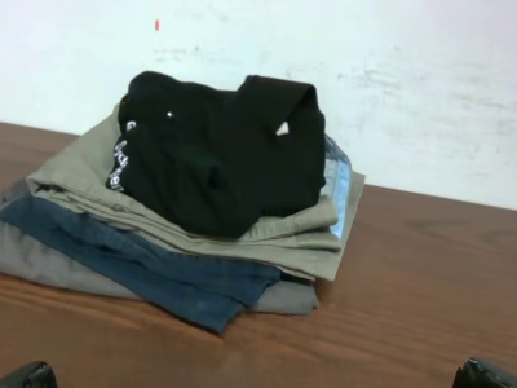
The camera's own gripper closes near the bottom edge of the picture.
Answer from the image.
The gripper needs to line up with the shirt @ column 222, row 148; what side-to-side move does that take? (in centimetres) 3.2 centimetres left.
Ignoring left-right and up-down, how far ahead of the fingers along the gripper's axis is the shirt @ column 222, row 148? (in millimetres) 305 millimetres in the pointing direction.
